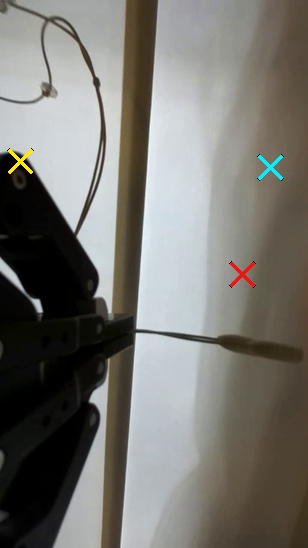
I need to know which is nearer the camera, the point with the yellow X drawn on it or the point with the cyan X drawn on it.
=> The point with the yellow X drawn on it.
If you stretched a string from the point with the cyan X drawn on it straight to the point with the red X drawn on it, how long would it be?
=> 3.8 inches.
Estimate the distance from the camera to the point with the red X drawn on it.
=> 11.5 inches.
